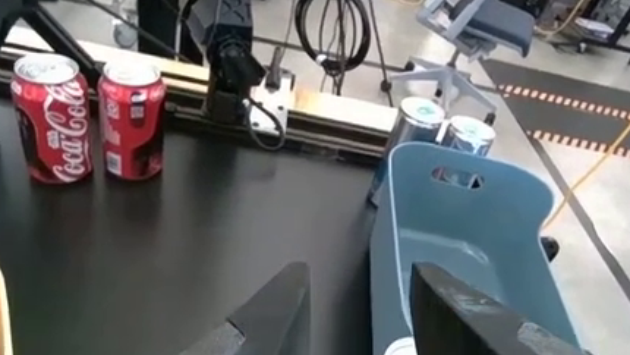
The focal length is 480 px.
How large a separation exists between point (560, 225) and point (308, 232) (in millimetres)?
1989

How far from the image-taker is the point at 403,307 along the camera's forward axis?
0.332 metres

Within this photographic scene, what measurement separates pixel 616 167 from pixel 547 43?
187.5 cm

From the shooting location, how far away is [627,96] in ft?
12.132

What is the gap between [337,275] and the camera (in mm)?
504

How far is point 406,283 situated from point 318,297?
9.5 centimetres

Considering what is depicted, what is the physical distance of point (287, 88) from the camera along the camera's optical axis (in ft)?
2.442

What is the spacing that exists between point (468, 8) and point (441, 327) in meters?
2.517

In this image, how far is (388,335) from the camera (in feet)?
1.180

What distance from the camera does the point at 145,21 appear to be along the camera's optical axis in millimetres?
925

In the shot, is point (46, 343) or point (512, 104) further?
point (512, 104)

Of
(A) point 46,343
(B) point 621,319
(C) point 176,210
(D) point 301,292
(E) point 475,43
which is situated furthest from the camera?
(E) point 475,43

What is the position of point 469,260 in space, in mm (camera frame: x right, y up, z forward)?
(183, -98, 556)

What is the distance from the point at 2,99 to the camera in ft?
1.933

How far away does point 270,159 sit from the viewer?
633 mm

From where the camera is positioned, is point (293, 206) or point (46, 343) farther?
point (293, 206)

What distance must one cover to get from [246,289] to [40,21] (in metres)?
0.389

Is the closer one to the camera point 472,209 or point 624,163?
point 472,209

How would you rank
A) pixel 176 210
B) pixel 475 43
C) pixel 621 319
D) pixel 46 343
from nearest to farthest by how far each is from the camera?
1. pixel 46 343
2. pixel 176 210
3. pixel 621 319
4. pixel 475 43

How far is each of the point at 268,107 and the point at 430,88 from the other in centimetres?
243.0

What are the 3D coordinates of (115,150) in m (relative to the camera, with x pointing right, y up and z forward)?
(-0.211, 0.028, 0.499)

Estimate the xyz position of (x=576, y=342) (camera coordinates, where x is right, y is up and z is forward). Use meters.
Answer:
(0.226, -0.143, 0.400)

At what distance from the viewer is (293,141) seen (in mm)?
657
